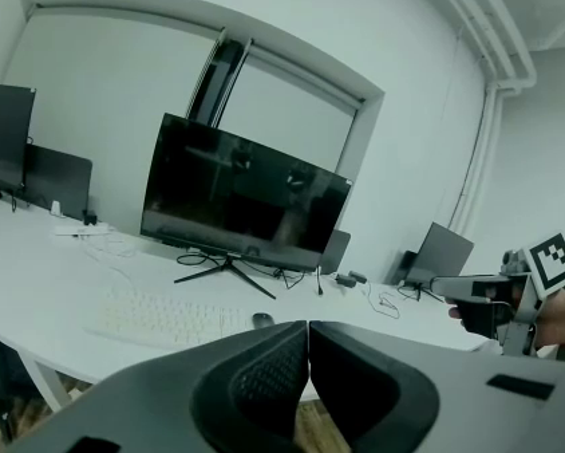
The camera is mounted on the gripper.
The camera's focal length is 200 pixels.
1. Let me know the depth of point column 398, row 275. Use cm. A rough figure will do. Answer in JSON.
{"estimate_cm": 109}
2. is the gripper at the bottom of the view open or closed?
it looks closed, with its two black fingers pressed together.
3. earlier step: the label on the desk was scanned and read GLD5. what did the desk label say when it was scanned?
the desk label read GLD5.
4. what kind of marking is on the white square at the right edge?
it has a blocky black and white pattern, like a fiducial tag.
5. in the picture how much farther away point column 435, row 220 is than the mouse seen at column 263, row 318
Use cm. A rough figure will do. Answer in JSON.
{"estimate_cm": 71}
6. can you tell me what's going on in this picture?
it's a wrist view of a white desk with a big black monitor, a white keyboard and a dark mouse, with black gripper fingers in front and another handheld device with a tag on the right.
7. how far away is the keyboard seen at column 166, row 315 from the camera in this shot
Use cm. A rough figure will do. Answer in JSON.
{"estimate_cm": 41}
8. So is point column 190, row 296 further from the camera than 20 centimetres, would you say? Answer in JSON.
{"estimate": true}
